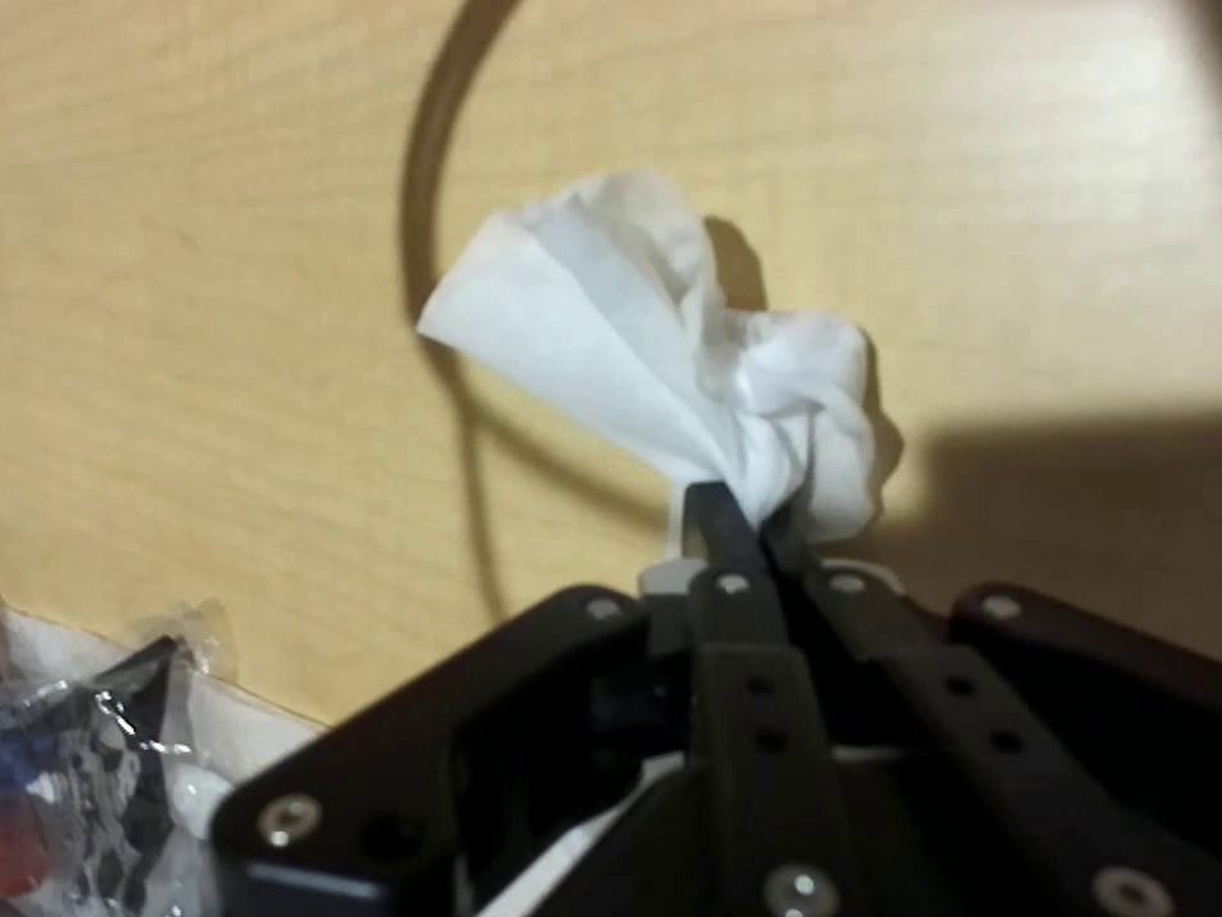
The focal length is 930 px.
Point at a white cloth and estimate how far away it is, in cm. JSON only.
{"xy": [624, 311], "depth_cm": 15.4}
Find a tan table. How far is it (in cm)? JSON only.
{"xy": [138, 292], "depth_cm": 27.3}
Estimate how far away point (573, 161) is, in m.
0.19
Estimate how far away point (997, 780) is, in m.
0.08
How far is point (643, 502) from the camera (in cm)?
19.3
